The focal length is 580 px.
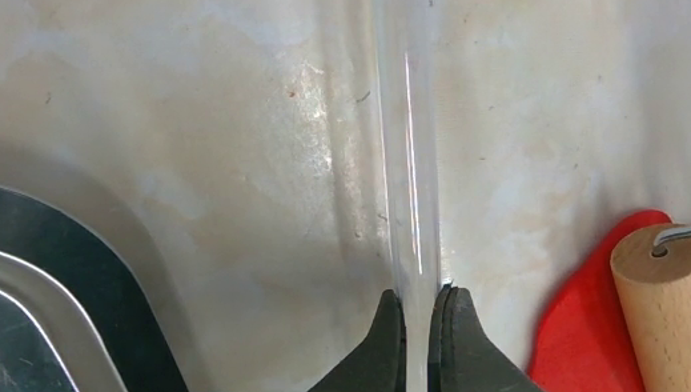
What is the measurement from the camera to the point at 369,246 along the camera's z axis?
0.500 feet

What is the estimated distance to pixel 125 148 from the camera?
0.127m

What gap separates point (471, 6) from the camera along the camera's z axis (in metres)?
0.154

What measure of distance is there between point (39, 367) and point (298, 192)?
2.55 inches

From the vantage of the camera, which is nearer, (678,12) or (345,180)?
(345,180)

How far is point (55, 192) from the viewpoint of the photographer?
0.404 feet

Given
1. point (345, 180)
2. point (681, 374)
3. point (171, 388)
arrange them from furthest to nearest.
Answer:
point (681, 374) → point (345, 180) → point (171, 388)

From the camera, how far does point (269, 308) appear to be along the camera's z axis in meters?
0.144

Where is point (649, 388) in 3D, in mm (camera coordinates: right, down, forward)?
(104, 66, 181)

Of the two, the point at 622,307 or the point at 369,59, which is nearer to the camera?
the point at 369,59

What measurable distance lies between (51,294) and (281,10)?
0.076 meters

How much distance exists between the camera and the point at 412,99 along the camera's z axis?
15.1cm

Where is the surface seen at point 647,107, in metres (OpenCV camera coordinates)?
(0.104, -0.031, 0.186)

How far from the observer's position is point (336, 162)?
0.145m

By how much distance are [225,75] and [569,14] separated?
103 millimetres

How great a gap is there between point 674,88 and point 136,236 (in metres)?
0.177

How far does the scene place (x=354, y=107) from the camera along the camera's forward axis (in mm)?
145
